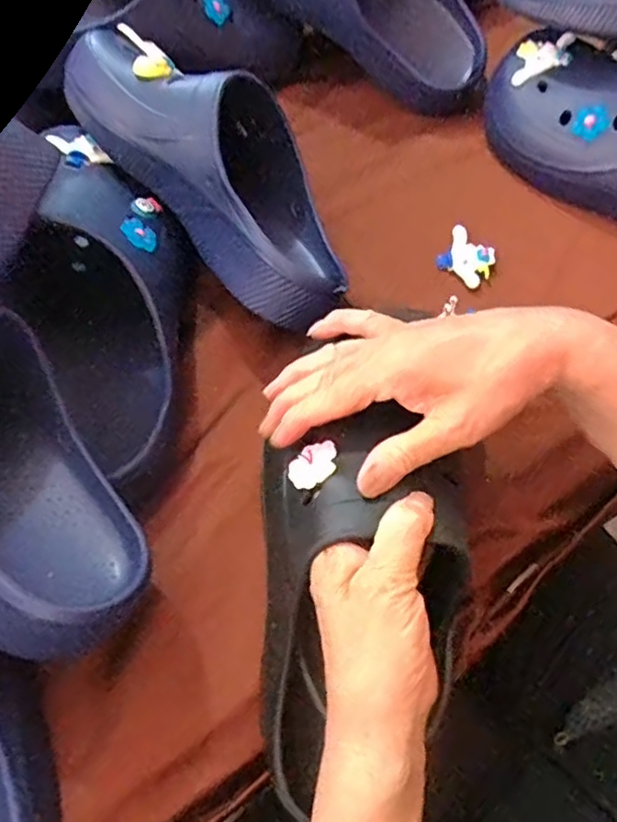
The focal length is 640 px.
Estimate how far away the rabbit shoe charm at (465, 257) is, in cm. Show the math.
Opposite edges: (451, 236), (495, 265)
True size ≈ 4.0 cm
Size in the image = √((495 − 451)² + (265 − 236)²) = 53 px
Depth = focal length × true size ÷ size in the image = 640 × 4.0 ÷ 53 = 48.3 cm
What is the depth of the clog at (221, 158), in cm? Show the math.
Opposite edges: (92, 29), (337, 306)
True size ≈ 26.6 cm
Size in the image = √((337 − 92)² + (306 − 29)²) = 370 px
Depth = focal length × true size ÷ size in the image = 640 × 26.6 ÷ 370 = 46.0 cm
